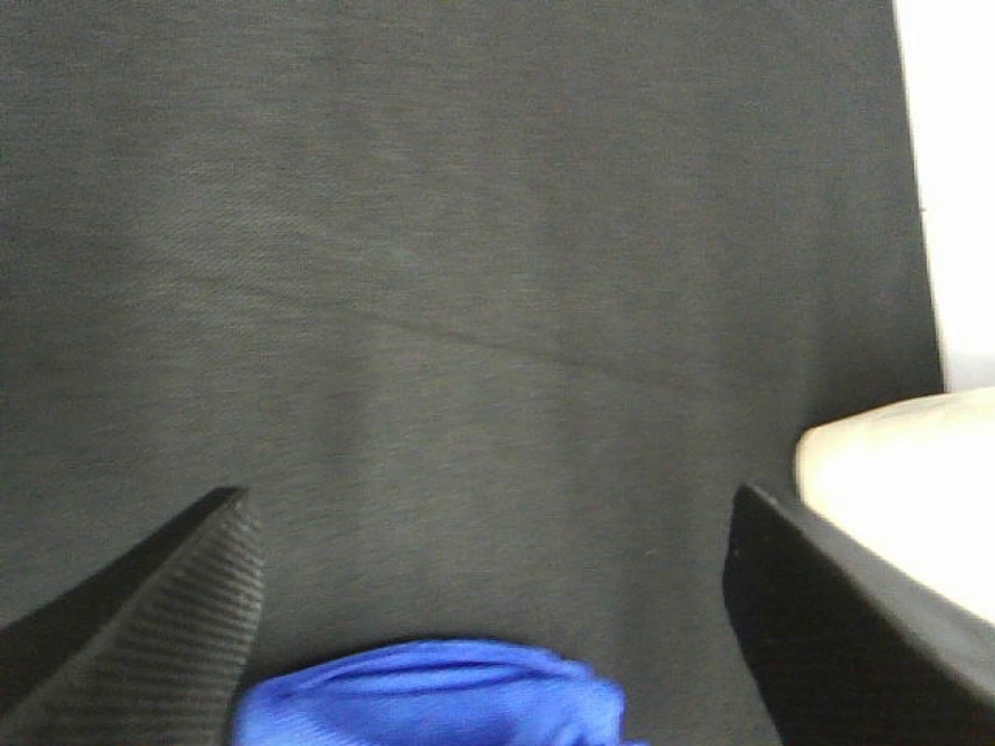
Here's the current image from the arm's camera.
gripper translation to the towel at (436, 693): 0.8 inches left, 6.3 inches down and 5.0 inches forward
